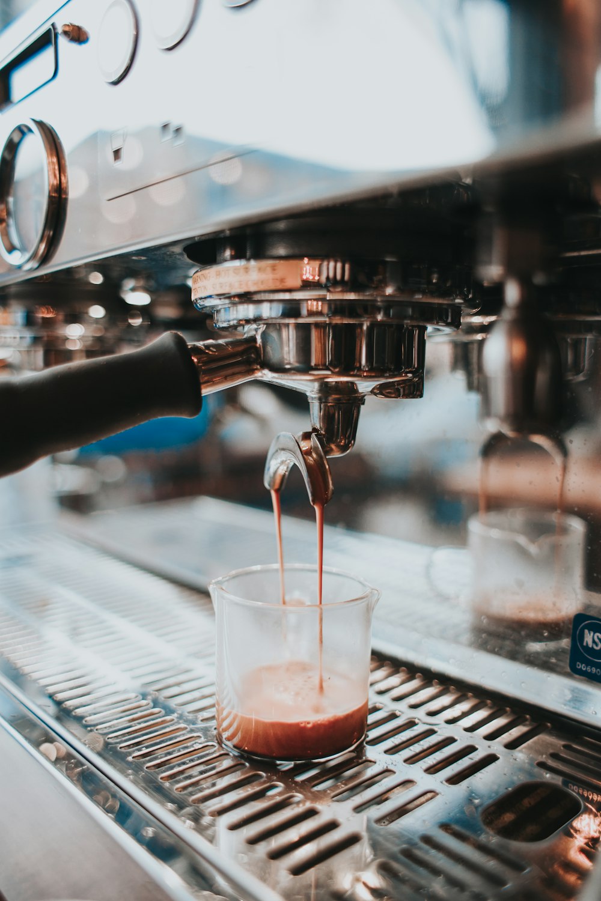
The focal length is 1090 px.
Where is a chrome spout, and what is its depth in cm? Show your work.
Pixel: (305, 461)
Endpoints: (272, 441), (332, 491)
Apparent size = √((332 − 272)² + (491 − 441)²) = 78 px
Physical size ≈ 3.1 cm
Depth = focal length × physical size ÷ apparent size = 1090 × 3.1 ÷ 78 = 43.3 cm
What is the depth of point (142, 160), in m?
0.414
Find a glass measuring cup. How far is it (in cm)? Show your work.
Pixel: (292, 661)
Endpoints: (292, 566), (292, 758)
Apparent size = 758 − 566 = 192 px
Physical size ≈ 8.2 cm
Depth = focal length × physical size ÷ apparent size = 1090 × 8.2 ÷ 192 = 46.6 cm
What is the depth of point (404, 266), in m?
0.389
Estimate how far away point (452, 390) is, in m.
0.538
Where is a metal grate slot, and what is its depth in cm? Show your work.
Pixel: (530, 812)
Endpoints: (482, 822), (580, 802)
Apparent size = √((580 − 482)² + (822 − 802)²) = 100 px
Physical size ≈ 3.8 cm
Depth = focal length × physical size ÷ apparent size = 1090 × 3.8 ÷ 100 = 41.4 cm
